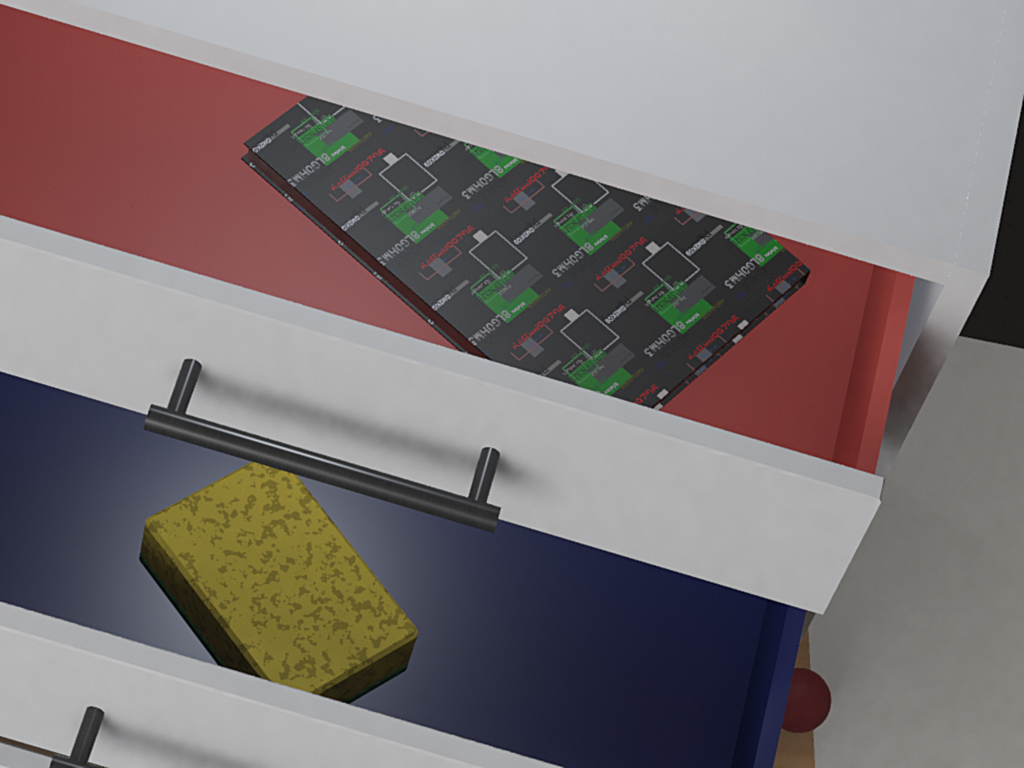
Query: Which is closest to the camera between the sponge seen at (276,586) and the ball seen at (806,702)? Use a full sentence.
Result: Of the sponge seen at (276,586) and the ball seen at (806,702), nearest the camera position is the sponge.
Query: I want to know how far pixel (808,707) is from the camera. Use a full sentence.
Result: The distance from the camera to pixel (808,707) comes out to 192 centimeters.
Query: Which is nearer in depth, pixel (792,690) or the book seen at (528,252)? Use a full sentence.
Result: Of pixel (792,690) and the book seen at (528,252), the one in front from the camera's view is the book seen at (528,252).
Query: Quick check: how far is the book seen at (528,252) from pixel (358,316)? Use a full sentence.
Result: The segment joining the book seen at (528,252) and pixel (358,316) has a length of 8 centimeters.
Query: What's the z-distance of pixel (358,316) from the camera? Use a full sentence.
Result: The range from the camera to pixel (358,316) is 148 centimeters.
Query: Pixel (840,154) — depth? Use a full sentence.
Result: The estimated depth of pixel (840,154) from the camera is 144 centimeters.
